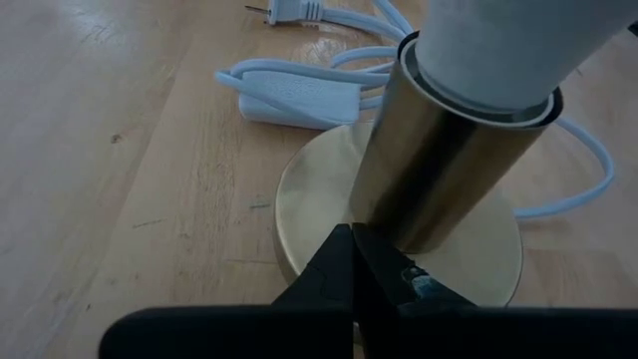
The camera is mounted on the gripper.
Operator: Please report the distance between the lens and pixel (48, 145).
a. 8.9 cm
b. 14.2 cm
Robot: b.
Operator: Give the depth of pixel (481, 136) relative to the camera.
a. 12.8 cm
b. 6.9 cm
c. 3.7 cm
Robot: b.
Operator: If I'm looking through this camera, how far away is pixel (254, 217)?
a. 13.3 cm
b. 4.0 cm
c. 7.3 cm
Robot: a.
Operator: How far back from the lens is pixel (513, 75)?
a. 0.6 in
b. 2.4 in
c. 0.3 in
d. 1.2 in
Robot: b.
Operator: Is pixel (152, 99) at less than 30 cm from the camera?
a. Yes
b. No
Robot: a.
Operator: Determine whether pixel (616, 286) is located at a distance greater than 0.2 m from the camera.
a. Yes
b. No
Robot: b.
